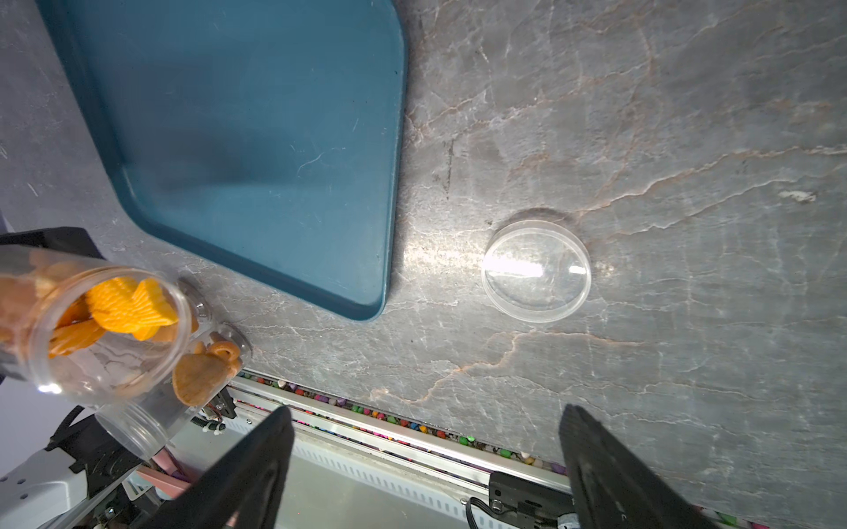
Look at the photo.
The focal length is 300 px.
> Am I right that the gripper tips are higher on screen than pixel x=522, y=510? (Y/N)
Y
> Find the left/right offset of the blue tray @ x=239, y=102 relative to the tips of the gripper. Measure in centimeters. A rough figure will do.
Left: 14 centimeters
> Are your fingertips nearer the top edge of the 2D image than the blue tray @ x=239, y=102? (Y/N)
N
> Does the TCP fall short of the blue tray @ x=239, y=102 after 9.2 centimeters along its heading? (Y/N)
Y
